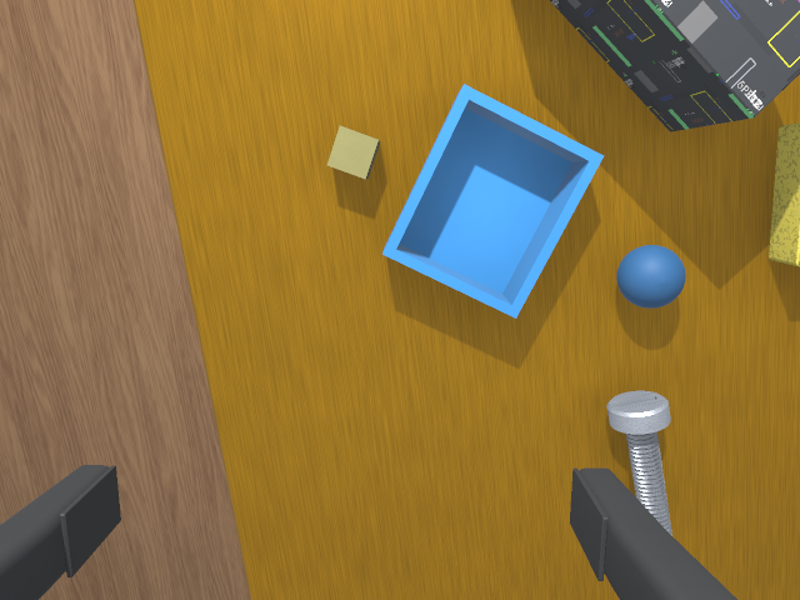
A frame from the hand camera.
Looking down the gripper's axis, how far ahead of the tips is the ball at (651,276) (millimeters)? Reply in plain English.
Along the tool axis, the ball at (651,276) sits beyond the tool tip by 242 mm.
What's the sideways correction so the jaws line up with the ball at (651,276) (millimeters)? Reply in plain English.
I need to move sideways to line up with the ball at (651,276), and the move is 159 mm right.
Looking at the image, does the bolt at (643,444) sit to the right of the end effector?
yep
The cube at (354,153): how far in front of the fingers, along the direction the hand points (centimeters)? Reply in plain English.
To be level with the cube at (354,153), the gripper must still advance 25.5 cm.
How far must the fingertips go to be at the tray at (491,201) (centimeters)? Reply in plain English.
The distance from the fingertips to the tray at (491,201) is 28.9 cm.
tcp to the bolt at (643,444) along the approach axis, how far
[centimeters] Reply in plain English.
Counting only the direction the gripper points, the bolt at (643,444) is ahead of the jaw tips by 25.5 cm.
